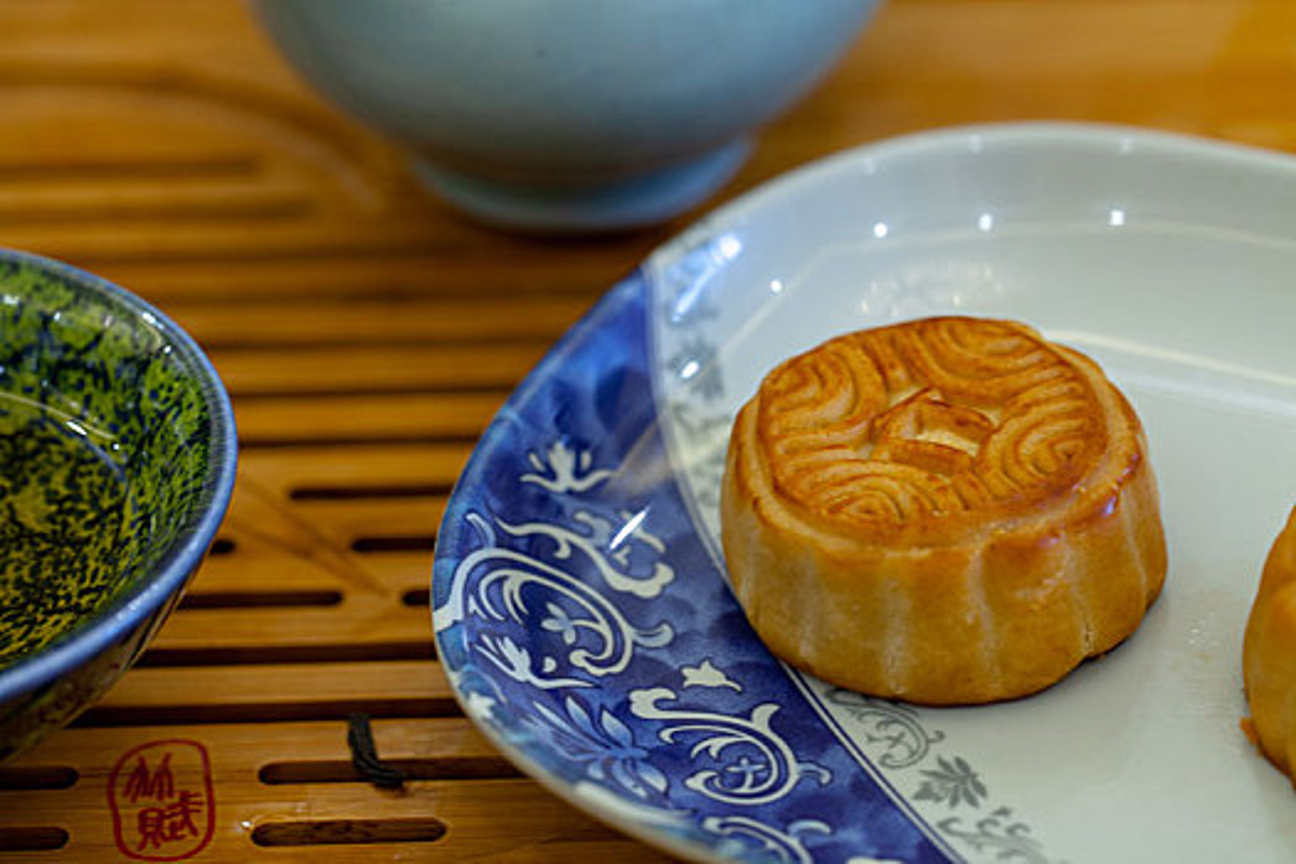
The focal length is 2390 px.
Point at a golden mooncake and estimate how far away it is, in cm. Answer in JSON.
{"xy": [939, 512], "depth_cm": 31.4}
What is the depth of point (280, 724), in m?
0.337
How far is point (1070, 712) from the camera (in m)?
0.320
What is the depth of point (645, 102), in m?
0.388
